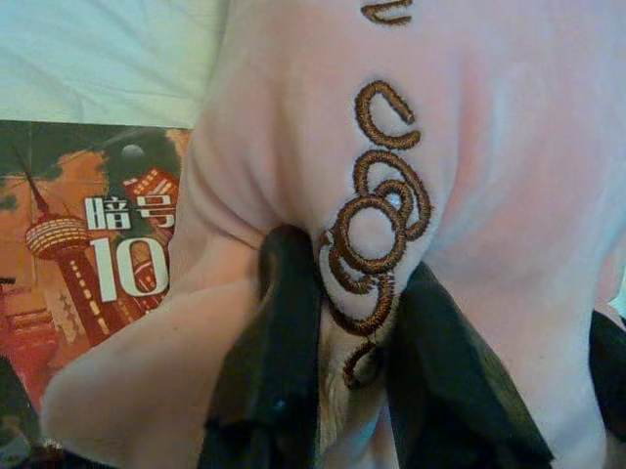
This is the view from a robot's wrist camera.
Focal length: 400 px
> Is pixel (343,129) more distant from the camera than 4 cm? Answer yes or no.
Yes
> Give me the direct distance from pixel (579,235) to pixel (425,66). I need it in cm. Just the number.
5.9
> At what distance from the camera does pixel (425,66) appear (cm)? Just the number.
7.5
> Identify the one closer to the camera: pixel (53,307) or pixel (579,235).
pixel (579,235)
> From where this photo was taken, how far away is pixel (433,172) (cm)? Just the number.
7.3
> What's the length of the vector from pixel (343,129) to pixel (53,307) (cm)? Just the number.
11.9
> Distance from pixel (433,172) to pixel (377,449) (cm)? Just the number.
5.8
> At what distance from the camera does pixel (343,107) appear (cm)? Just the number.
7.3
